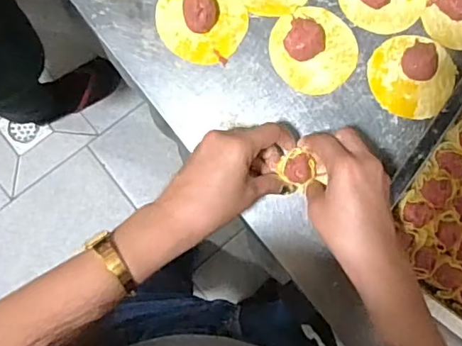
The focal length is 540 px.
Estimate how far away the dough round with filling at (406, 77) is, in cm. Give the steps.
Edge pixels: (366, 77), (456, 77)
True span ≈ 8.7 cm
Span in the image = 456 − 366 = 90 px
Distance = focal length × true span / span in the image = 540 × 8.7 / 90 = 52.2 cm
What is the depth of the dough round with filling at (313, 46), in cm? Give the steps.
Edge pixels: (268, 51), (359, 51)
True span ≈ 8.6 cm
Span in the image = 359 − 268 = 91 px
Distance = focal length × true span / span in the image = 540 × 8.6 / 91 = 51.0 cm
